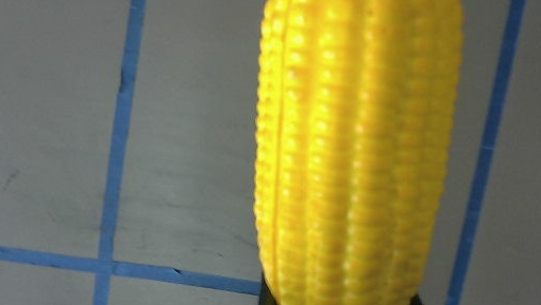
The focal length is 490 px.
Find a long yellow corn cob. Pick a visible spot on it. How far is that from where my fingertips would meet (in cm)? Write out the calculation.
Where the fingertips would meet: at (331, 293), depth ~ 16.0 cm
Long yellow corn cob: at (362, 26), depth ~ 10.1 cm
Ahead = object depth - fingertip depth = 10.1 - 16.0 = -5.9 cm
Right of the fingertips ~ 0.2 cm
Down from the fingertips ~ -7.7 cm
Distance = sqrt(ahead**2 + right**2 + down**2) = sqrt((-5.9)**2 + 0.2**2 + (-7.7)**2) = 9.7 cm
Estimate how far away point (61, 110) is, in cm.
31.9
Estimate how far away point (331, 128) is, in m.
0.106
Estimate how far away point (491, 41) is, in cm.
31.4
